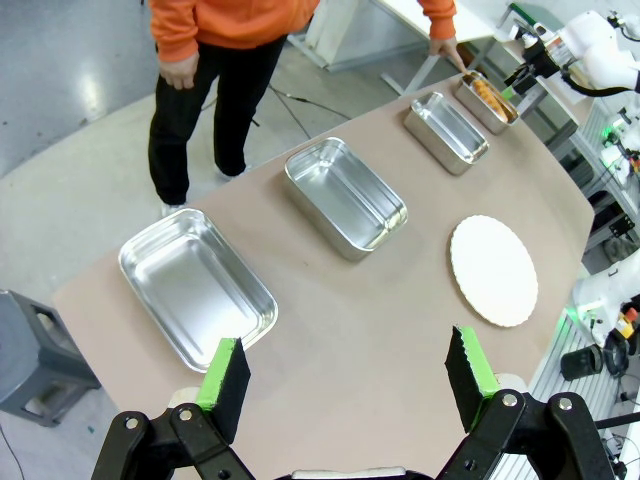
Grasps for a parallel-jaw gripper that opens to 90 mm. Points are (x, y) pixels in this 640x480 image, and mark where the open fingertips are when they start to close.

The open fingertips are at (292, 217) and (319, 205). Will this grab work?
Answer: Yes

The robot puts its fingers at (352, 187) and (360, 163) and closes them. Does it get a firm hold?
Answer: Yes

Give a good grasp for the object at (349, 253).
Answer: [[368, 230], [385, 254]]

